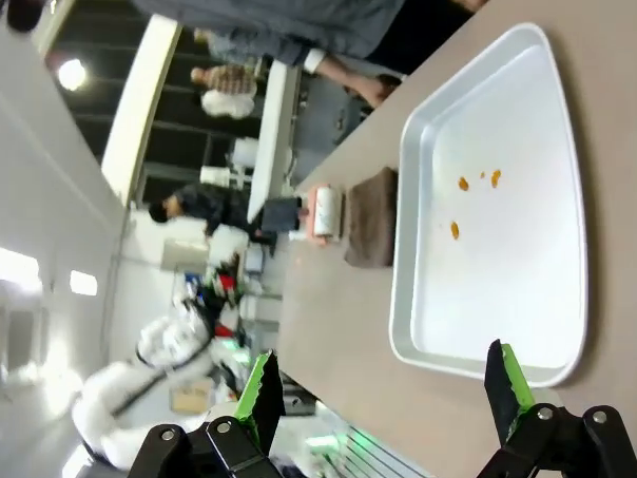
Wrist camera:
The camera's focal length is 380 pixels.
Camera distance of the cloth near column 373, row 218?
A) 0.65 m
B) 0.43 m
A
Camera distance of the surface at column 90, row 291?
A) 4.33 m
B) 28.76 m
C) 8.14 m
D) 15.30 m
A
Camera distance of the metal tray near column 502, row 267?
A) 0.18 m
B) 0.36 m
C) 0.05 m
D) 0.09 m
B
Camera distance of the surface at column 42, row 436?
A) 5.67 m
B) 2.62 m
B
